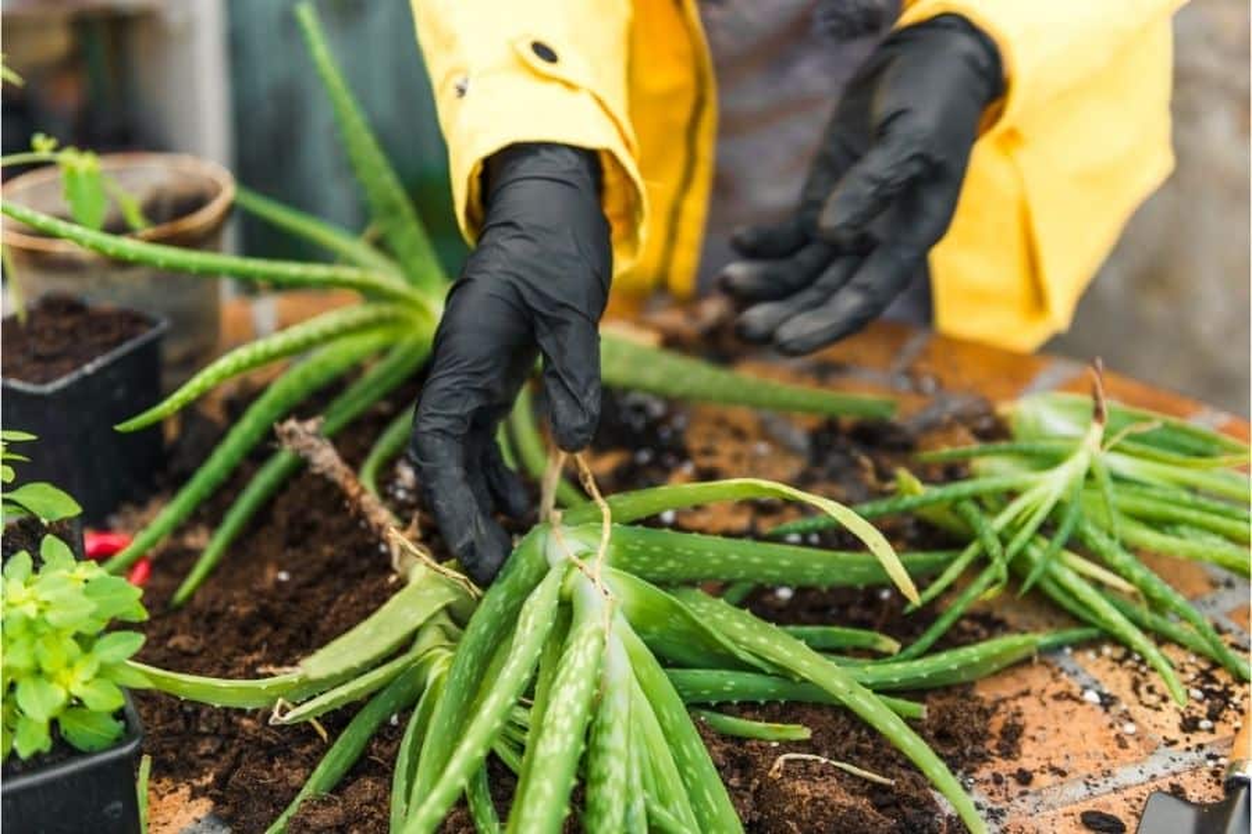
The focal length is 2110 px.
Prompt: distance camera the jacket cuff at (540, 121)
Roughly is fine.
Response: approx. 92 cm

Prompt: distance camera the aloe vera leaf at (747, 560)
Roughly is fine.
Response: approx. 87 cm

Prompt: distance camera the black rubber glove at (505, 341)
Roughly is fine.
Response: approx. 89 cm

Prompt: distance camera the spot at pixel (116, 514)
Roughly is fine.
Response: approx. 100 cm

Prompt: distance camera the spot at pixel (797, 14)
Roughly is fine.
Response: approx. 116 cm

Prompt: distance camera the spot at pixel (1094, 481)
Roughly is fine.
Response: approx. 97 cm

